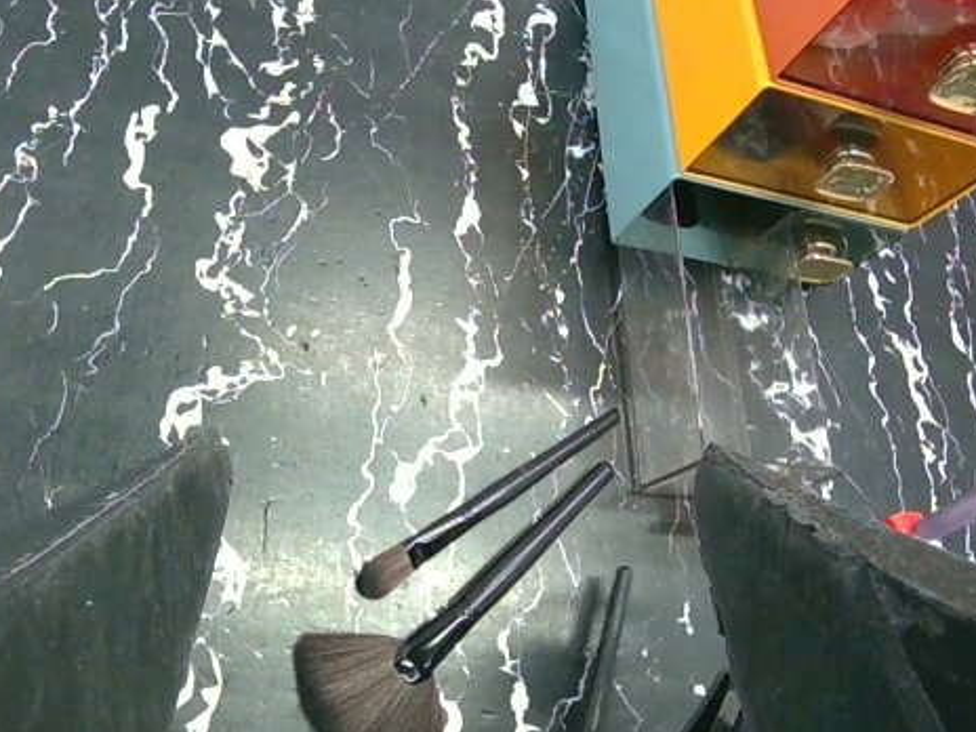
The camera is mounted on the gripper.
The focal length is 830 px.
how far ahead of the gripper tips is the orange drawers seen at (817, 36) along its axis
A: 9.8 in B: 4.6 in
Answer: A
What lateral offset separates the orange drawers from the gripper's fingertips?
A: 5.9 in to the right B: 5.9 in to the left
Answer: A
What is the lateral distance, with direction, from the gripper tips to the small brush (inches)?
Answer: 0.4 in to the right
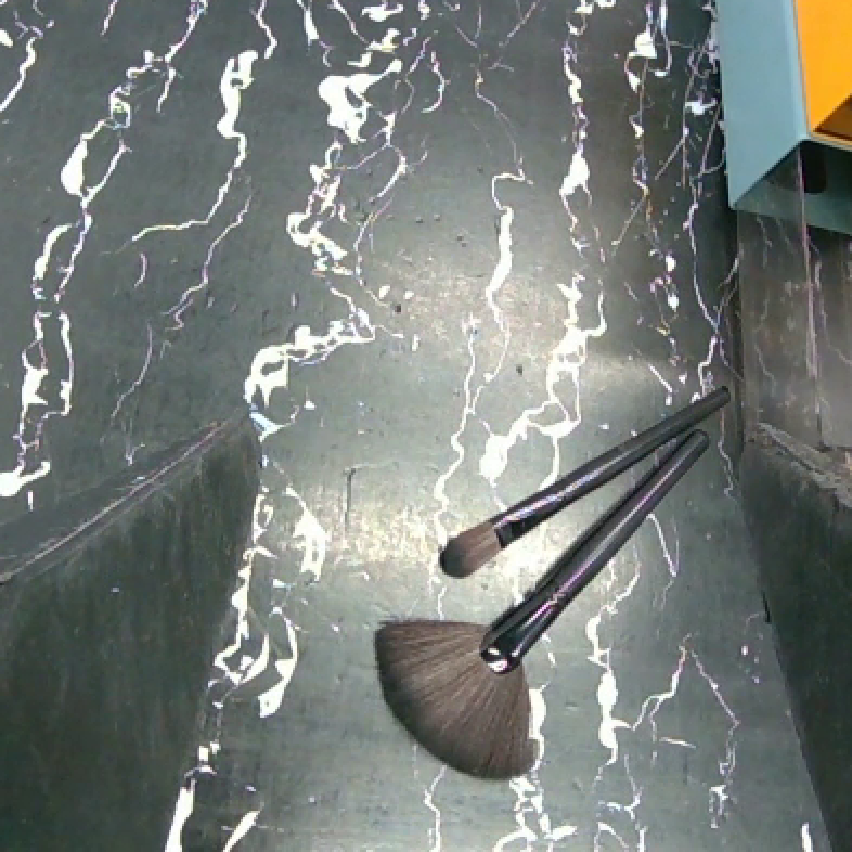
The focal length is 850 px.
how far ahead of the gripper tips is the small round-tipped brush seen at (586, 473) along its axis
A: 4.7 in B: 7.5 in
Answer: A
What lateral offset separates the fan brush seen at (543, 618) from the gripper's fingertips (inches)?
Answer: 0.7 in to the right
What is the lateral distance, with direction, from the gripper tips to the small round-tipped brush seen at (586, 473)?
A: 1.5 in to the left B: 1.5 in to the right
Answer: B
